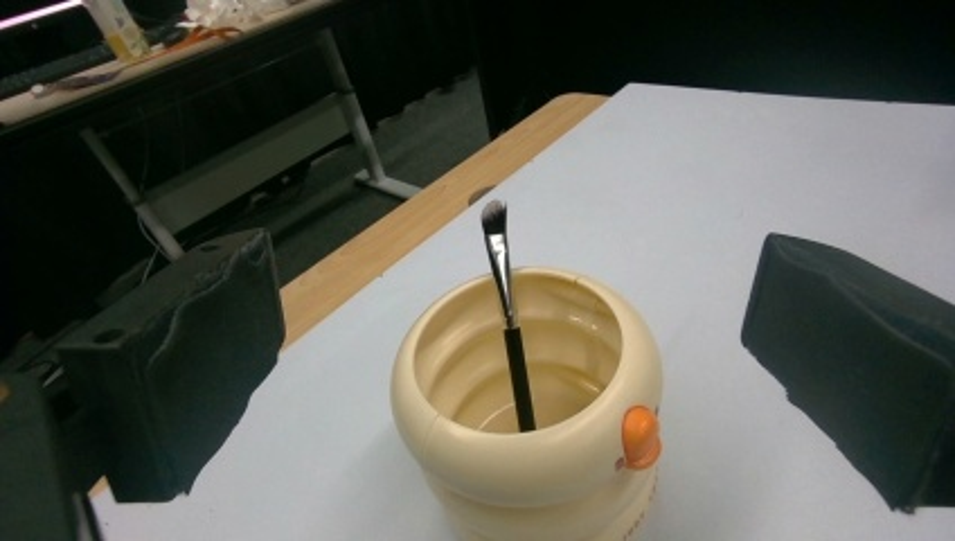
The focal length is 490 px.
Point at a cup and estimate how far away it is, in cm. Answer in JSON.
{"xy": [555, 481], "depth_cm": 15.2}
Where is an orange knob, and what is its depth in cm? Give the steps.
Location: (640, 424)
Opposite edges: (641, 406), (641, 467)
Span in pixels = 467 - 406 = 61 px
Actual span ≈ 2.0 cm
Depth = focal length * actual span / span in pixels = 490 * 2.0 / 61 = 16.1 cm
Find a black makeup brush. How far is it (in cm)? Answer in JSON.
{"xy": [496, 210], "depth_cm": 20.1}
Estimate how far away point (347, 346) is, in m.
0.339
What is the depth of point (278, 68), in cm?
157.6
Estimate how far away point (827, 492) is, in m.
0.209
